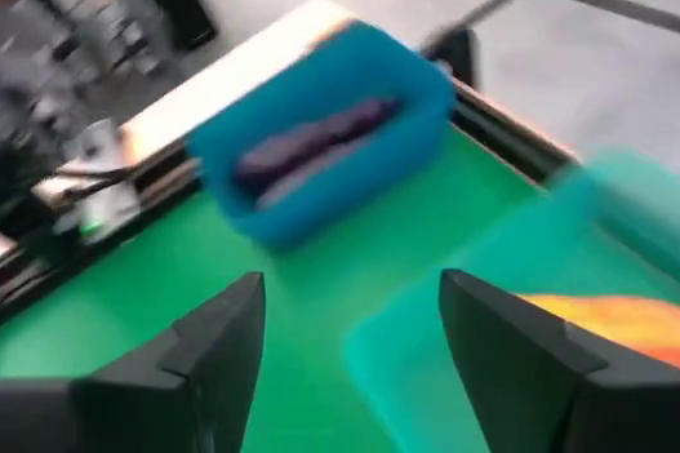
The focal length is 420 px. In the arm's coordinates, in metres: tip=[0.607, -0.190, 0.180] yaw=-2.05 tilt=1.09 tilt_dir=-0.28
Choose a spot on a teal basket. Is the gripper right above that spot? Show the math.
Teal basket: pixel (618, 234)
Spot straight below the gripper: (435, 437)
Offset right in the picture ≈ 0.133 m
Offset up in the picture ≈ 0.103 m
Picture right, in the arm's axes = (cos(yaw), sin(yaw)) = (cos(-2.05), sin(-2.05)) = (-0.461, -0.887)
Picture up, in the arm's axes = (-sin(yaw), cos(yaw)) = (0.887, -0.461)
Move = offset right * picture right + offset up * picture up = 0.133 * (-0.461, -0.887) + 0.103 * (0.887, -0.461) = (0.030, -0.165) m
New position = tip + move = (0.607, -0.190) + (0.030, -0.165) = (0.637, -0.355) m
Length of the move = sqrt(0.030^2 + (-0.165)^2) = 0.168 m
Lined up (within 0.02 m)? 0.168 >= 0.02, so no
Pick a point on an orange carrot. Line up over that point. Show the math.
Orange carrot: pixel (618, 316)
Spot straight below the gripper: (435, 437)
Offset right in the picture ≈ 0.108 m
Offset up in the picture ≈ 0.047 m
Picture right, in the arm's axes = (cos(yaw), sin(yaw)) = (cos(-2.05), sin(-2.05)) = (-0.461, -0.887)
Picture up, in the arm's axes = (-sin(yaw), cos(yaw)) = (0.887, -0.461)
Move = offset right * picture right + offset up * picture up = 0.108 * (-0.461, -0.887) + 0.047 * (0.887, -0.461) = (-0.008, -0.117) m
New position = tip + move = (0.607, -0.190) + (-0.008, -0.117) = (0.599, -0.307) m
Length of the move = sqrt((-0.008)^2 + (-0.117)^2) = 0.117 m
Lined up before moving (within 0.02 m)? 0.117 >= 0.02, so no
